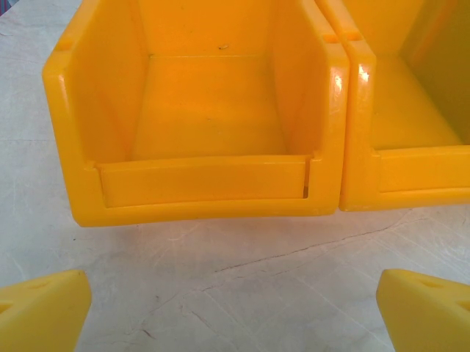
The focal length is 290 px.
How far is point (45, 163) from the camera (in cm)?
18.1
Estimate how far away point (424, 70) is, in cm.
22.3
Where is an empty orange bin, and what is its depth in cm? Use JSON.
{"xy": [198, 182], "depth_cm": 12.5}
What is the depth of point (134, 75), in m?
0.196
